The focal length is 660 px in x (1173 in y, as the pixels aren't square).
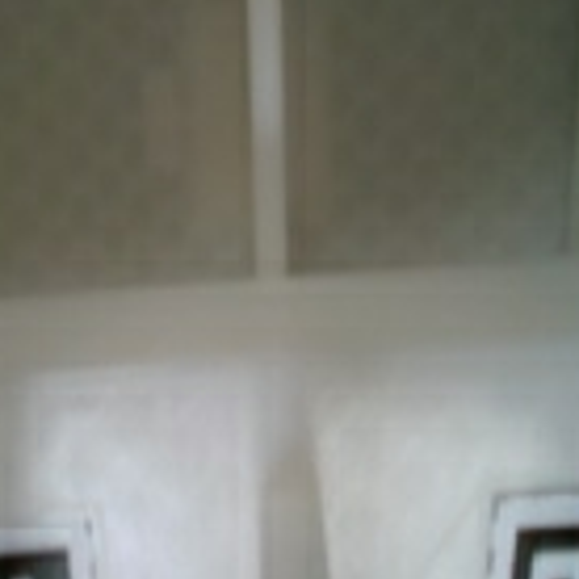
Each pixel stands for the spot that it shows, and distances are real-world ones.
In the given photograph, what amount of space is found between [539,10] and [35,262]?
0.10 metres

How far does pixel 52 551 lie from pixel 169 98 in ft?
0.21

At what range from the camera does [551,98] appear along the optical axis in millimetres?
132

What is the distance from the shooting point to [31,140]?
125mm

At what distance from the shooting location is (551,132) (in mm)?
133

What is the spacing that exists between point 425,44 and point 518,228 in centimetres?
3.0

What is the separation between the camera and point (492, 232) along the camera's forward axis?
137 mm

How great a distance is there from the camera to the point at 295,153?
0.13m

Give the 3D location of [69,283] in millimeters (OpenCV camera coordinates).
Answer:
(-45, -1, 133)

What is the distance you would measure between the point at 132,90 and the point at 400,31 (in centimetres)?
5.1

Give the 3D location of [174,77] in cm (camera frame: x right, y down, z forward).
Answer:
(-2.2, -2.3, 12.5)

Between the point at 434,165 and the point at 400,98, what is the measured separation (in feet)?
0.04

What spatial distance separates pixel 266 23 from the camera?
0.399ft

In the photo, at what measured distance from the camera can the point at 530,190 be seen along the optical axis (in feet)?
0.45

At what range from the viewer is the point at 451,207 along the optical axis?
0.444 feet

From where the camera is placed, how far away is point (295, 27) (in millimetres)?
124

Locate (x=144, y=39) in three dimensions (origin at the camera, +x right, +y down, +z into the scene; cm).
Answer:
(-2.7, -2.6, 12.3)

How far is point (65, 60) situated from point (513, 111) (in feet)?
0.28
